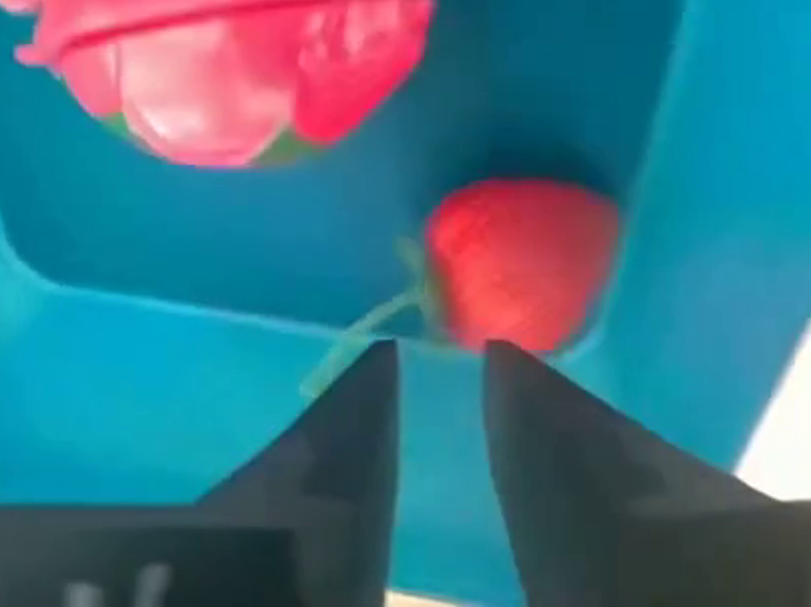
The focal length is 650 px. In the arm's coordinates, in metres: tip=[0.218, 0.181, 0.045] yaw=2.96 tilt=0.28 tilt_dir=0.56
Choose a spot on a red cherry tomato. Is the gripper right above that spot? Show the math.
Red cherry tomato: at (524, 262)
Where the gripper would land: (469, 256)
Offset right in the image ~ 0.012 m
Offset up in the image ~ 0.000 m
Image right, in the arm's axes = (cos(yaw), sin(yaw)) = (cos(2.96), sin(2.96)) = (-0.984, 0.181)
Image up, in the arm's axes = (-sin(yaw), cos(yaw)) = (-0.181, -0.984)
Move = offset right * image right + offset up * image up = 0.012 * (-0.984, 0.181) + 0.000 * (-0.181, -0.984) = (-0.012, 0.002) m
Target = tip + move = (0.218, 0.181) + (-0.012, 0.002) = (0.206, 0.183) m
Distance to move = sqrt((-0.012)**2 + 0.002**2) = 0.012 m
Lined up (within 0.02 m)? 0.012 < 0.02, so yes
